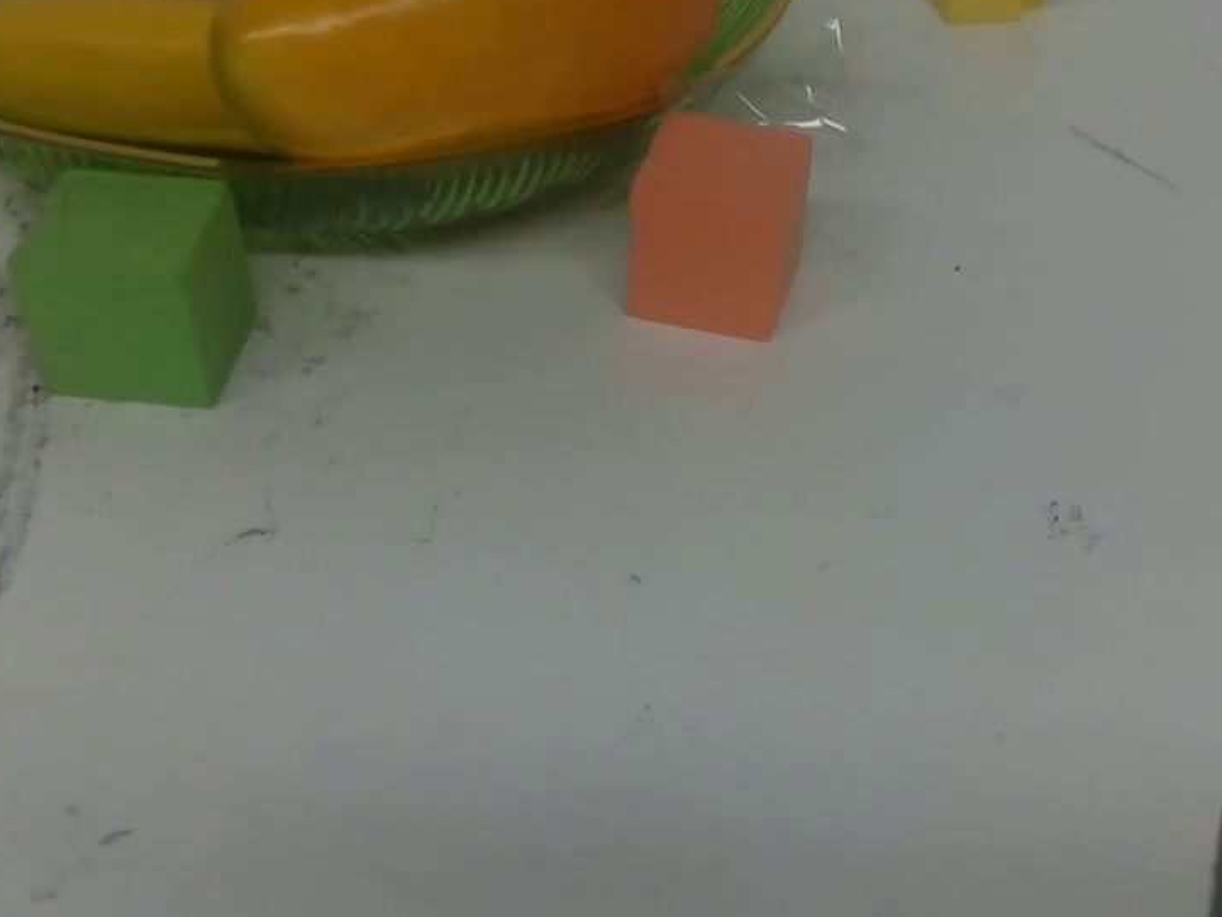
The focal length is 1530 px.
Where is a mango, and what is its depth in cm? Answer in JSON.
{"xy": [458, 24], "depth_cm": 31.9}
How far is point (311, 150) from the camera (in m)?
0.323
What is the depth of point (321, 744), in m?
0.262
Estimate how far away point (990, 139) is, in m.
0.424
